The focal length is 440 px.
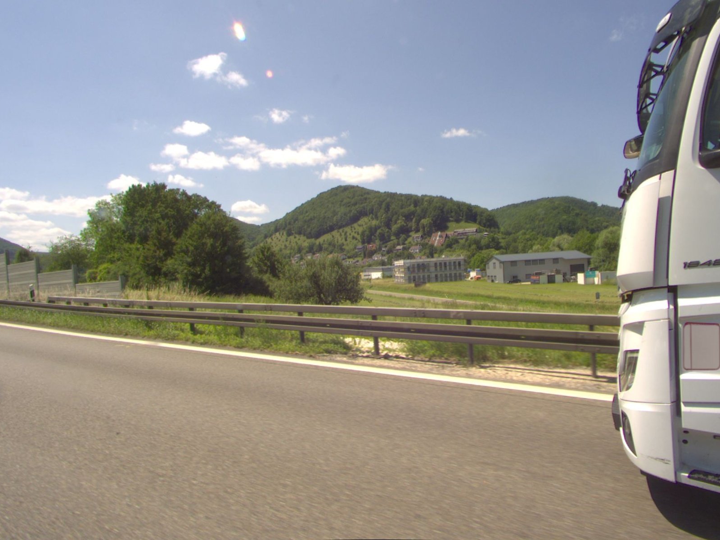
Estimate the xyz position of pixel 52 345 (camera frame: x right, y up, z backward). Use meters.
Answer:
(-7.23, -1.73, -10.63)

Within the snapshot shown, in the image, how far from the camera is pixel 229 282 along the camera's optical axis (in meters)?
54.2

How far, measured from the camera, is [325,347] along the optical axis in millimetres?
9499

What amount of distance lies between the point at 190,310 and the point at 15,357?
482 centimetres

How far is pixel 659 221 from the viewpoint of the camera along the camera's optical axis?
2.82m

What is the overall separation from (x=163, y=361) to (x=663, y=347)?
26.5 ft

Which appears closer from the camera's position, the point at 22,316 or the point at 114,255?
the point at 22,316

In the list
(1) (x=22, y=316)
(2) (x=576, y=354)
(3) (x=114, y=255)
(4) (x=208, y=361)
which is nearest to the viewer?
(2) (x=576, y=354)

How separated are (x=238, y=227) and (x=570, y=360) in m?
51.7

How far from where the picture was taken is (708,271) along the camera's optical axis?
8.31 feet

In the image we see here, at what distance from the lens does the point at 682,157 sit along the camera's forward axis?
2590 mm

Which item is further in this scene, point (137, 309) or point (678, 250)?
point (137, 309)

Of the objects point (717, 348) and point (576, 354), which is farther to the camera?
point (576, 354)

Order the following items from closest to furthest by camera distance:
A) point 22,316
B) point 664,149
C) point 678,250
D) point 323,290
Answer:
point 678,250, point 664,149, point 22,316, point 323,290

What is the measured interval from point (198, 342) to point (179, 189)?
64961 mm

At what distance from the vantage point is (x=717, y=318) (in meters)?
2.50

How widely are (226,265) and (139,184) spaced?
28.7m

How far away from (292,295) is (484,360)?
133 feet

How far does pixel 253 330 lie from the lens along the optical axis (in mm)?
11234

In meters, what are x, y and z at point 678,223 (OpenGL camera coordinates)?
(1.96, 0.27, -2.65)

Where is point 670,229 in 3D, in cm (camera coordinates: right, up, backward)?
(193, 24, -268)

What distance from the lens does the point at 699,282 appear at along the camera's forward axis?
102 inches

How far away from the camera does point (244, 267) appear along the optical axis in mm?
54401
